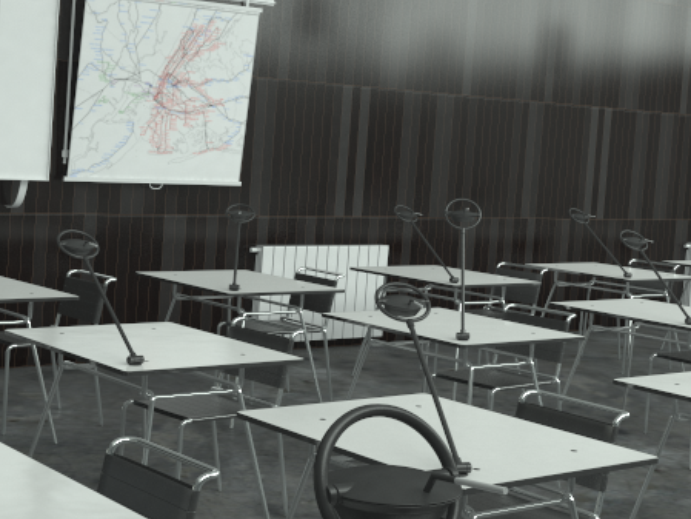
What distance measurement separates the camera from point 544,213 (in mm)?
10315

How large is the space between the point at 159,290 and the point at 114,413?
167 cm

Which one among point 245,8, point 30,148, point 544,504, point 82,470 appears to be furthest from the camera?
point 245,8

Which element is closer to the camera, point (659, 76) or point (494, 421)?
point (494, 421)

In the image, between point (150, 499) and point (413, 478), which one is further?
point (150, 499)

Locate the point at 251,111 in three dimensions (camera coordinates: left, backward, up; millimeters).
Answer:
(590, -8546, 930)

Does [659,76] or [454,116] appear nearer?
[454,116]

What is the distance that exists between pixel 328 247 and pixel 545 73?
2.39m

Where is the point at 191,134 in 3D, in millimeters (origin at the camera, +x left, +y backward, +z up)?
(926, -8187, 751)

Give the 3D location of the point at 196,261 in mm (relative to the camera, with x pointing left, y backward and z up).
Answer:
(922, -8434, -7)

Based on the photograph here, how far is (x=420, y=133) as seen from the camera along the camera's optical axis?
945 centimetres

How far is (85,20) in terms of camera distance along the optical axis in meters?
7.61

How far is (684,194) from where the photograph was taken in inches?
446

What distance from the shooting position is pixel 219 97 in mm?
8250

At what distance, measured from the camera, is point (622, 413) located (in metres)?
3.83

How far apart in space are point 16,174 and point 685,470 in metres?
3.79

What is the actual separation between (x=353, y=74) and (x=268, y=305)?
1.64m

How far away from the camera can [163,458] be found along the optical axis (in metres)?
5.89

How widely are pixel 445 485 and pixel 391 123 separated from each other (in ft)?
27.0

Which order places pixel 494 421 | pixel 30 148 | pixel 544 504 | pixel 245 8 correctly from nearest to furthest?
pixel 544 504 → pixel 494 421 → pixel 30 148 → pixel 245 8

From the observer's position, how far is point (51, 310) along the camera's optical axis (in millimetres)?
7862

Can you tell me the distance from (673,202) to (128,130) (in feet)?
17.1

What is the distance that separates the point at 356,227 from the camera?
919cm
